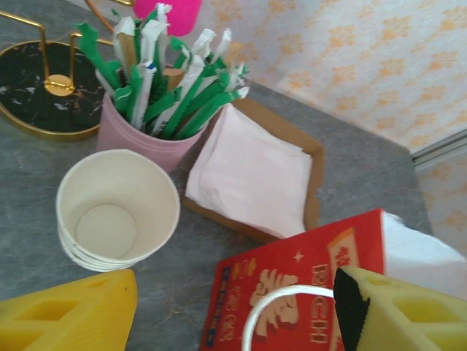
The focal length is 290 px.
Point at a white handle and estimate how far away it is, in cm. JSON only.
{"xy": [294, 289], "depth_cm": 16.4}
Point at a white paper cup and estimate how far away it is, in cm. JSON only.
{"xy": [117, 205], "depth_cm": 30.9}
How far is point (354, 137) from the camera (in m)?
0.72
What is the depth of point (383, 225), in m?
0.21
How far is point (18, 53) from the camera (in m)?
0.38
